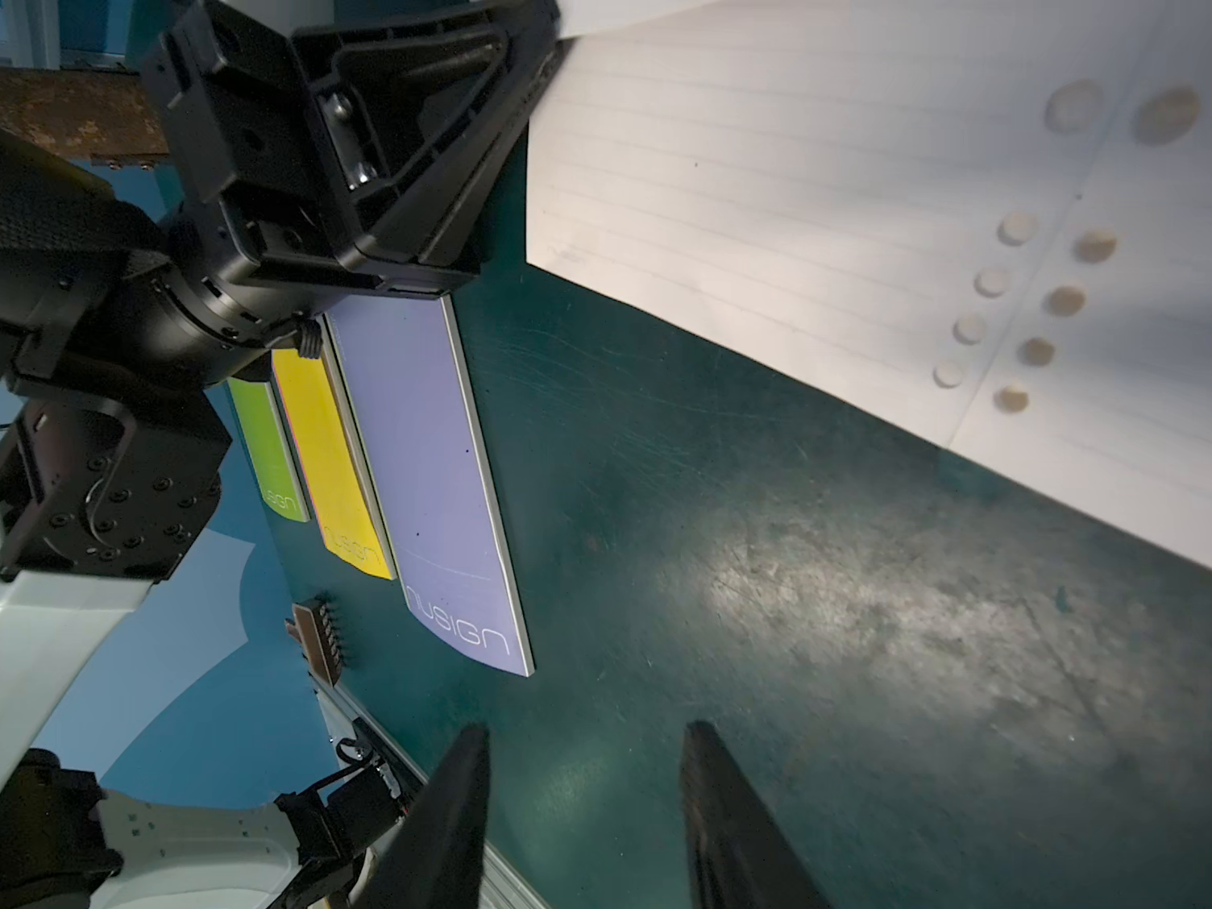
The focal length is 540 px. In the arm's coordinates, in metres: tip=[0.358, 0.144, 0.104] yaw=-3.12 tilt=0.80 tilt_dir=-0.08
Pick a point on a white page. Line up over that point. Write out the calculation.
White page: pixel (1177, 428)
Going straight down, the gripper lands at: (810, 560)
Gap right in the picture ≈ 0.058 m
Gap up in the picture ≈ 0.053 m
Picture right, in the arm's axes = (cos(yaw), sin(yaw)) = (cos(-3.12), sin(-3.12)) = (-1.000, -0.022)
Picture up, in the arm's axes = (-sin(yaw), cos(yaw)) = (0.022, -1.000)
Move = gap right × picture right + gap up × picture up = 0.058 × (-1.000, -0.022) + 0.053 × (0.022, -1.000) = (-0.057, -0.054) m
Target = tip + move = (0.358, 0.144) + (-0.057, -0.054) = (0.301, 0.090) m
Length of the move = √((-0.057)² + (-0.054)²) = 0.079 m
Lined up before moving (within 0.02 m)? 0.079 ≥ 0.02, so no
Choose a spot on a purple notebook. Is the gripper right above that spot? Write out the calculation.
Purple notebook: pixel (398, 340)
Going straight down, the gripper lands at: (810, 560)
Gap right in the picture ≈ -0.225 m
Gap up in the picture ≈ 0.029 m
Picture right, in the arm's axes = (cos(yaw), sin(yaw)) = (cos(-3.12), sin(-3.12)) = (-1.000, -0.022)
Picture up, in the arm's axes = (-sin(yaw), cos(yaw)) = (0.022, -1.000)
Move = gap right × picture right + gap up × picture up = -0.225 × (-1.000, -0.022) + 0.029 × (0.022, -1.000) = (0.226, -0.024) m
Target = tip + move = (0.358, 0.144) + (0.226, -0.024) = (0.584, 0.120) m
Length of the move = √(0.226² + (-0.024)²) = 0.227 m
Lined up (within 0.02 m)? 0.227 ≥ 0.02, so no
